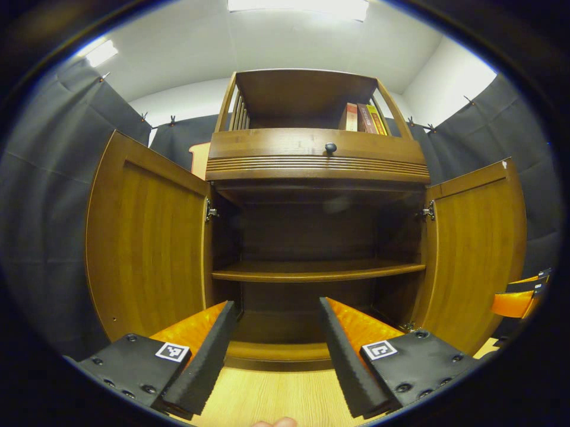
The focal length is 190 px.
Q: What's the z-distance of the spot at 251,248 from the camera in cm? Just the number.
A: 71.0
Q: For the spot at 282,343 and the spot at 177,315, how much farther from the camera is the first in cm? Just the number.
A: 20.9
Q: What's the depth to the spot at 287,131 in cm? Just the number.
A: 43.3
